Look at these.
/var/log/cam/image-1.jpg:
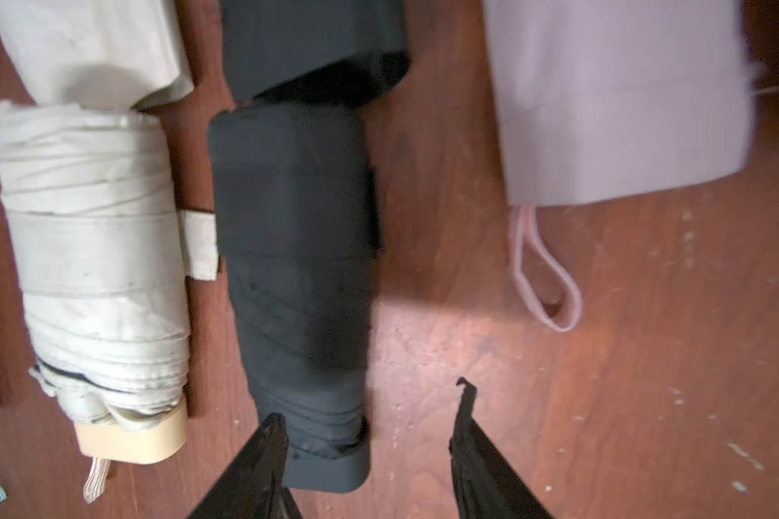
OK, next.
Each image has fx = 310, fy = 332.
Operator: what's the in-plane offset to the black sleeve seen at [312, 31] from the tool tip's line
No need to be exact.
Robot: Shift 20 millimeters left and 104 millimeters up.
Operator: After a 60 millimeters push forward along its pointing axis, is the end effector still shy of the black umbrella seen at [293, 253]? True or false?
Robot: false
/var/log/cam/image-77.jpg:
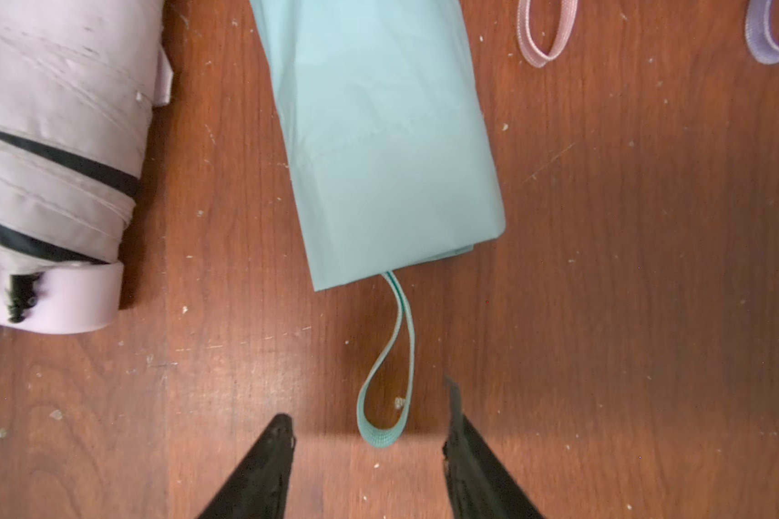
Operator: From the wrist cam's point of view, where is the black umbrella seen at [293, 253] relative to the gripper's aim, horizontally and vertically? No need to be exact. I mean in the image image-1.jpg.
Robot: Move the gripper 30 millimeters left and 41 millimeters up.
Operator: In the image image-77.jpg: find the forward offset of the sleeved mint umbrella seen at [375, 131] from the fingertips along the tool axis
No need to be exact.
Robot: 45 millimeters forward.
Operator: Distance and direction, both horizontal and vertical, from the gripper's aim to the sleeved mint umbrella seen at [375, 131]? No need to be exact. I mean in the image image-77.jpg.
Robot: Move 1 millimeter left and 78 millimeters up.
